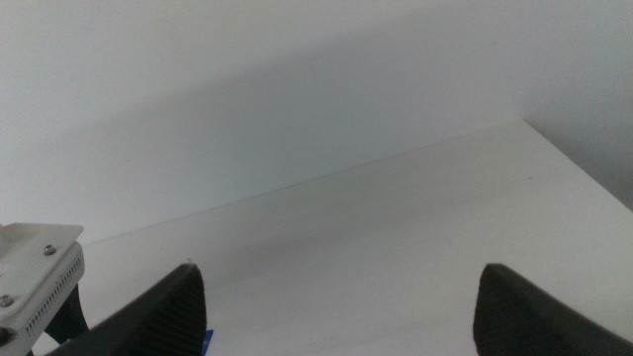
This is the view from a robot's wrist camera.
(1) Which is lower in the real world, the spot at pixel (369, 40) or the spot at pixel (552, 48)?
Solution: the spot at pixel (552, 48)
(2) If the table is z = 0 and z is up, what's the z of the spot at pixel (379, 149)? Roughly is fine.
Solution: 2 cm
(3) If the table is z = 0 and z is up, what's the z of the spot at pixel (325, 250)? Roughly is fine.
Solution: 0 cm
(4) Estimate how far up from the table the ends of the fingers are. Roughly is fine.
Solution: 19 cm
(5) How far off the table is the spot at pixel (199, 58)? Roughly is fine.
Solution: 22 cm
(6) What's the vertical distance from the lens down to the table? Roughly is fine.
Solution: 26 cm
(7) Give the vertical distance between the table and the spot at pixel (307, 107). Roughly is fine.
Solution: 11 cm
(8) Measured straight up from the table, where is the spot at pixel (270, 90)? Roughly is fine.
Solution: 15 cm
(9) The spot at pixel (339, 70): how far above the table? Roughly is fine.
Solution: 15 cm
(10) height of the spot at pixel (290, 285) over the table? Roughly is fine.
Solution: 0 cm
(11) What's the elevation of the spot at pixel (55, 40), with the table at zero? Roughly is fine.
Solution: 30 cm
